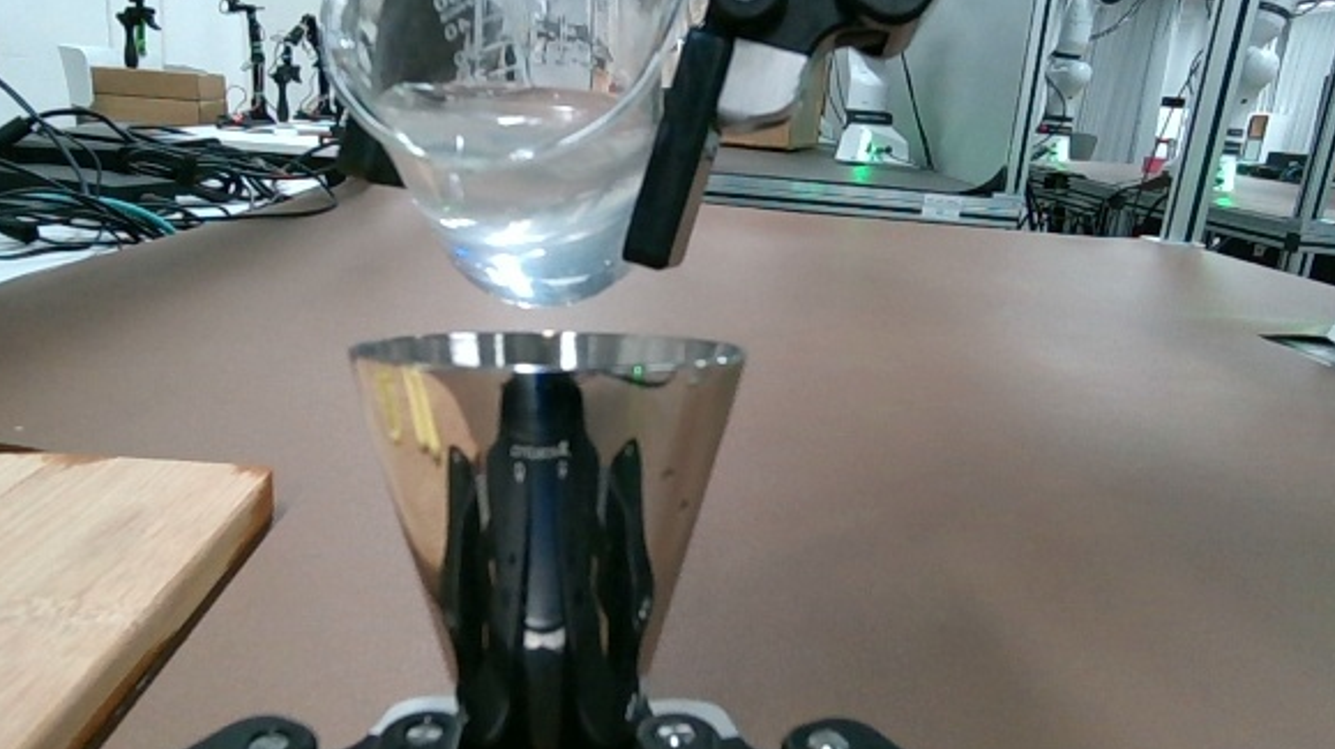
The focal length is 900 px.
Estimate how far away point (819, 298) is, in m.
0.731
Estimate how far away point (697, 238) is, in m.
0.999
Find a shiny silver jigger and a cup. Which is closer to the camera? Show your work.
Shiny silver jigger: at (547, 457), depth ≈ 10.3 cm
Cup: at (501, 12), depth ≈ 19.2 cm
Comparison: 10.3 < 19.2
Closer: shiny silver jigger
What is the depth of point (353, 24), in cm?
19.8
